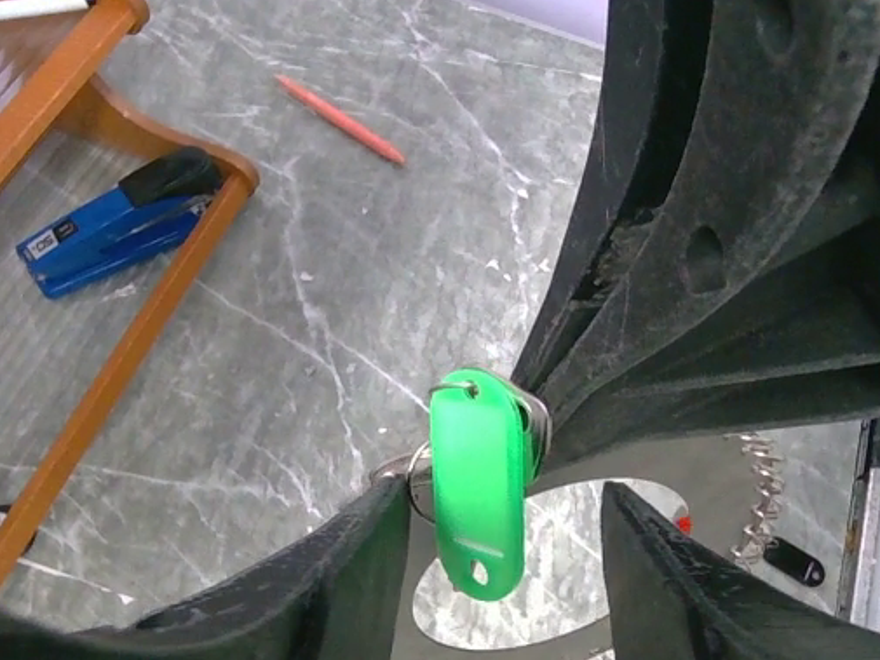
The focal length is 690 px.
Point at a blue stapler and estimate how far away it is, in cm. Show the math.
Position in the image: (112, 232)
Endpoints: (37, 283), (217, 169)
Apparent span = √((217 − 37)² + (283 − 169)²) = 213 px
Real span ≈ 14.9 cm
Depth = focal length × real span / apparent span = 690 × 14.9 / 213 = 48.3 cm
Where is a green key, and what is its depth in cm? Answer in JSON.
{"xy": [478, 507], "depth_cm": 13.7}
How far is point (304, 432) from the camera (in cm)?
48.5
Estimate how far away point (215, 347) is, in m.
0.501
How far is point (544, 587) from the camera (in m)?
0.464
